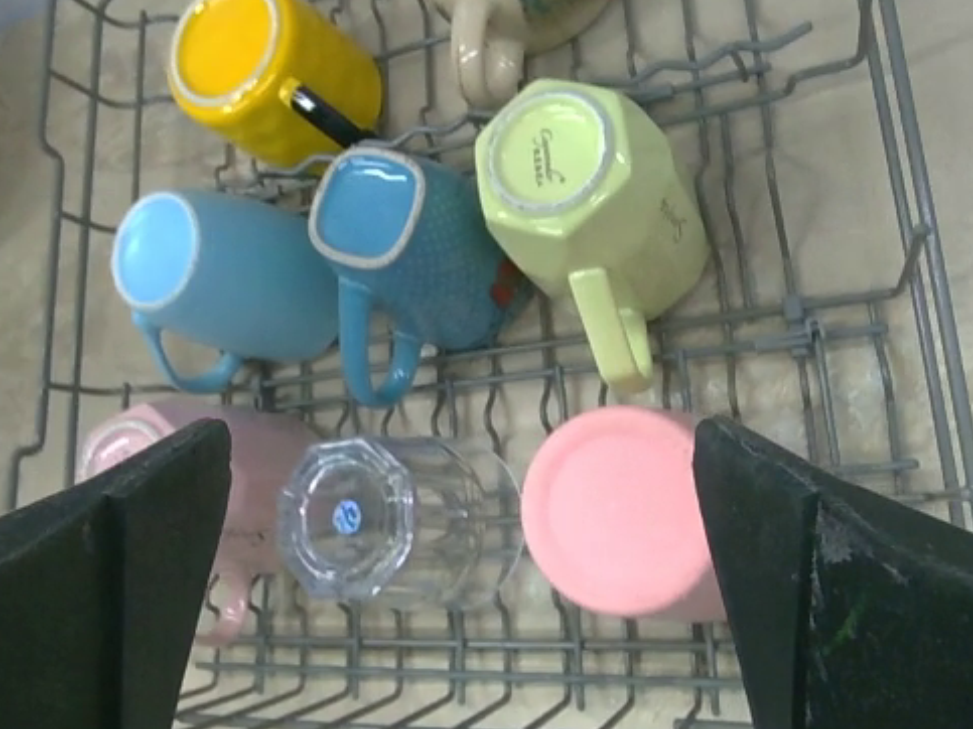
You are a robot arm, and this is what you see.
position of the pink cup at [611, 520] wrt camera, x right, y forward, z up, units mm?
=> [42, 228, -49]
Can you work out the 3D position of the yellow-green mug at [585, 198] relative to the camera? Please use x right, y forward, z up and give the numbers in mm.
=> [41, 275, 53]
